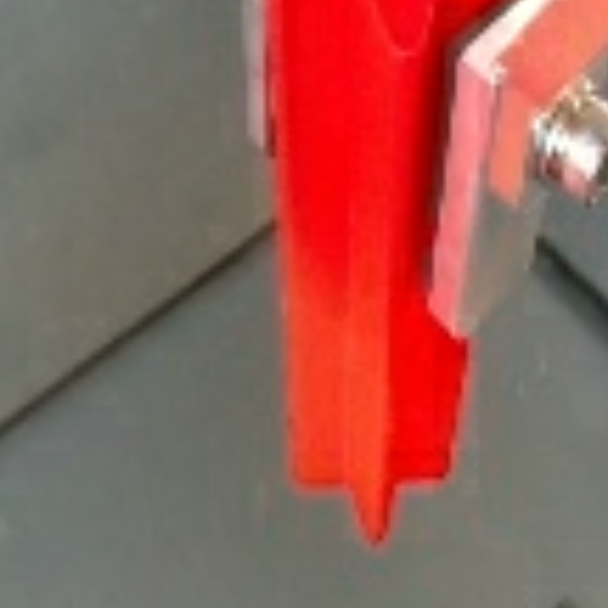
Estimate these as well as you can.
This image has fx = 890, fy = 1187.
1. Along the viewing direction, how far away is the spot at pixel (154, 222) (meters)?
0.421 m
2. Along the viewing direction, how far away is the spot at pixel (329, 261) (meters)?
0.152 m
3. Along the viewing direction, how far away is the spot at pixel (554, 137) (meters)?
0.107 m
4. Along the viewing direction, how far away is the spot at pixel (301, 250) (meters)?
0.152 m
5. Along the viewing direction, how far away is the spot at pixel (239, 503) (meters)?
0.379 m
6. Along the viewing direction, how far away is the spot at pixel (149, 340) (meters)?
0.422 m
